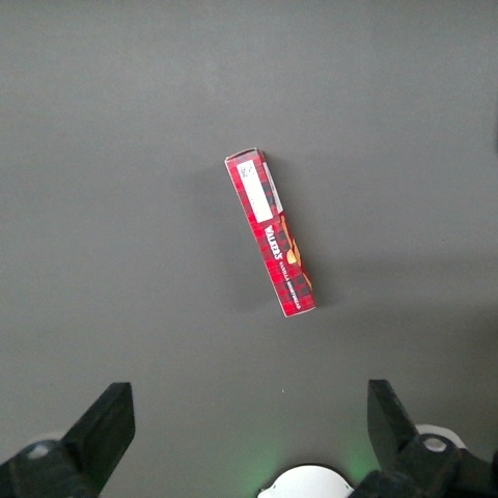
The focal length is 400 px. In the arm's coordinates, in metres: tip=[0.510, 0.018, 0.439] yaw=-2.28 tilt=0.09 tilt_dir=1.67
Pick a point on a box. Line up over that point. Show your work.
Box: at (270, 232)
Where the gripper would land: (282, 233)
Gap right in the picture ≈ -0.014 m
Gap up in the picture ≈ 0.001 m
Picture right, in the arm's axes = (cos(yaw), sin(yaw)) = (cos(-2.28), sin(-2.28)) = (-0.651, -0.759)
Picture up, in the arm's axes = (-sin(yaw), cos(yaw)) = (0.759, -0.651)
Move = gap right × picture right + gap up × picture up = -0.014 × (-0.651, -0.759) + 0.001 × (0.759, -0.651) = (0.010, 0.010) m
Target = tip + move = (0.510, 0.018) + (0.010, 0.010) = (0.520, 0.028) m
Length of the move = √(0.010² + 0.010²) = 0.014 m
Lined up before moving (within 0.02 m)? 0.014 < 0.02, so yes
